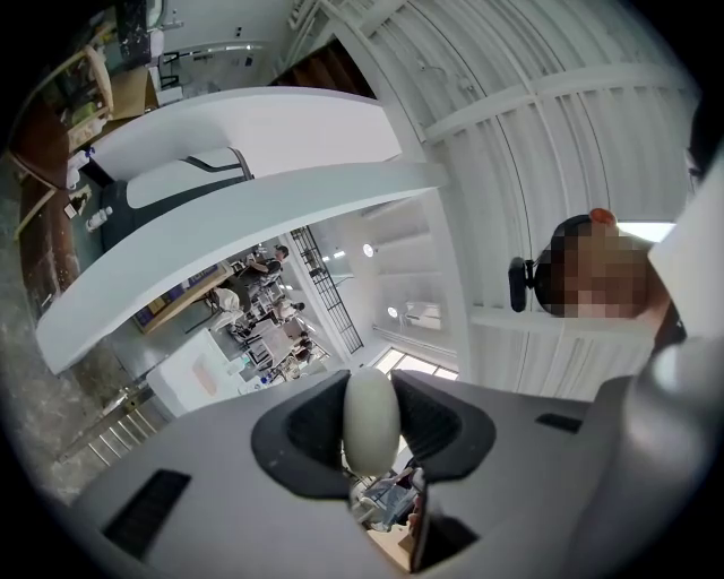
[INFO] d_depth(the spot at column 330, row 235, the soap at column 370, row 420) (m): 6.6
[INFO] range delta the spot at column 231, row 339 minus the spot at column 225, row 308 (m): 0.9
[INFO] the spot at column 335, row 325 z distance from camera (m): 6.9
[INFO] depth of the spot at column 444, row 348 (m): 5.5
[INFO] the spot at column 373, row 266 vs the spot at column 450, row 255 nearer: spot at column 450, row 255
